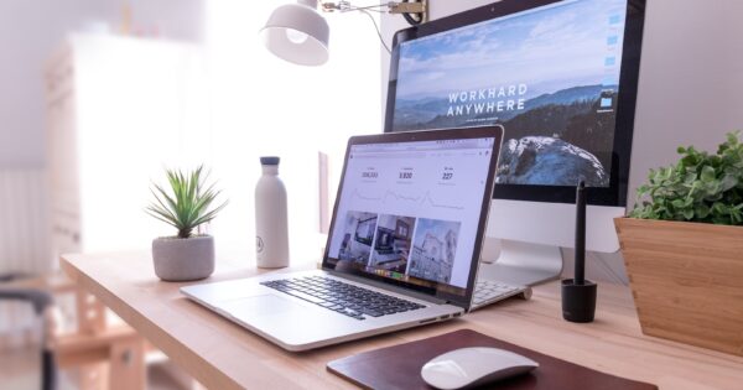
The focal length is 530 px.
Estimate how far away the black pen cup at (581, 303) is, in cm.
60.5
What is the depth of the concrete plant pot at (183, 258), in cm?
86.2
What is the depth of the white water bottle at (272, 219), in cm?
95.0
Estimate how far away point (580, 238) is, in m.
0.613
